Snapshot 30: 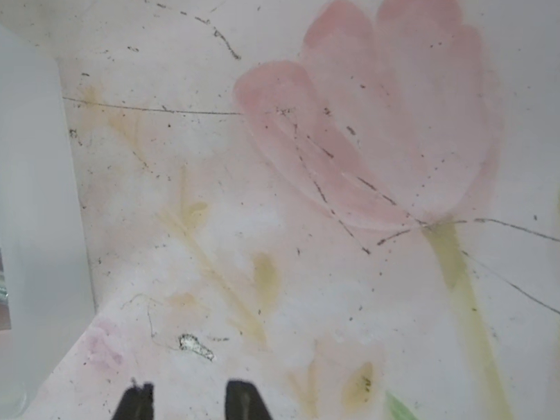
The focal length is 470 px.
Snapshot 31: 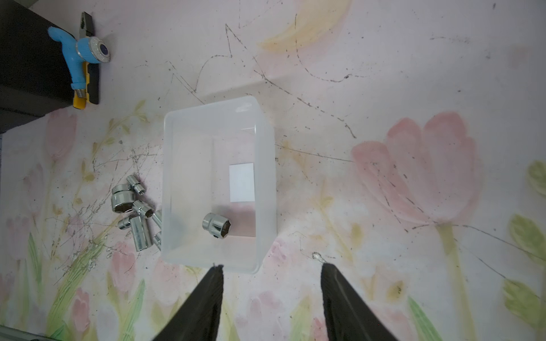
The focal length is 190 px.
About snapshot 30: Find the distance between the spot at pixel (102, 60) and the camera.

The spot at pixel (102, 60) sits about 21.5 centimeters away.

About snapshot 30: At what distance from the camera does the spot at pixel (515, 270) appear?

21.7 centimeters or so.

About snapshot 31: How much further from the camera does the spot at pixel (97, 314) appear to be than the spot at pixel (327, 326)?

It's 23.6 centimeters deeper.

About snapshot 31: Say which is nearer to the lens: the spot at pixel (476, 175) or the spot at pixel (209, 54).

The spot at pixel (476, 175) is closer to the camera.

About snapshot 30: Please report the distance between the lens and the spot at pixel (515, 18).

It's about 20.6 centimeters away.

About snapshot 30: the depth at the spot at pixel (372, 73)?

It's about 21.1 centimeters away.

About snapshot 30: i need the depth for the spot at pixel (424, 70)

The camera is 21.0 centimeters from the spot at pixel (424, 70).

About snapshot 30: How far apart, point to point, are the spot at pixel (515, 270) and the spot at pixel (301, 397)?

Straight line: 10.3 centimeters.

